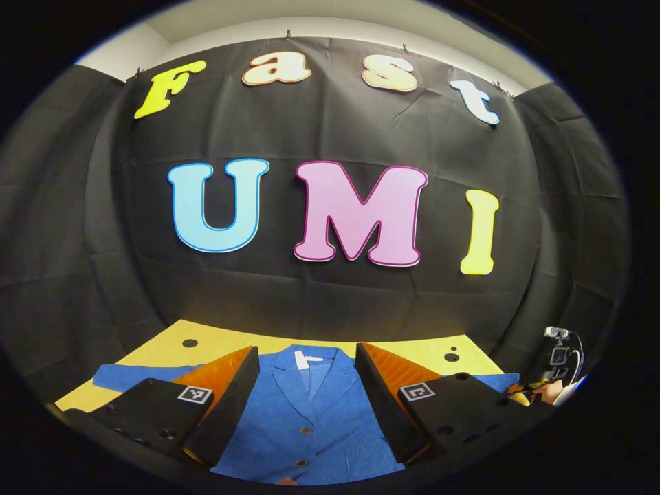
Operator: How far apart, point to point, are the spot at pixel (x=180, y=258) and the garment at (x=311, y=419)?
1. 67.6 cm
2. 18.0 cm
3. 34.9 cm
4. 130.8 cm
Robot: 1
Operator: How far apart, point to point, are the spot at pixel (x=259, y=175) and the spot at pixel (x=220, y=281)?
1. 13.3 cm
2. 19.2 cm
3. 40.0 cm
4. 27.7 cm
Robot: 3
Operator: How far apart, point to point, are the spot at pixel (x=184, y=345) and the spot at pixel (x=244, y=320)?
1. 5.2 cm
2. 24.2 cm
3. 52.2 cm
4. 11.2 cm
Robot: 2
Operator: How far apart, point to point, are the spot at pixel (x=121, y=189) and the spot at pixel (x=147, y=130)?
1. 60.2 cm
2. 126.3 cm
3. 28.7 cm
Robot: 3
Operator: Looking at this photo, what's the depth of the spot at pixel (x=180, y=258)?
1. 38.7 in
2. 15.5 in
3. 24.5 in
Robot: 3
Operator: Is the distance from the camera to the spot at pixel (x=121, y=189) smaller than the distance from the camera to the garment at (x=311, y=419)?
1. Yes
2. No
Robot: 2
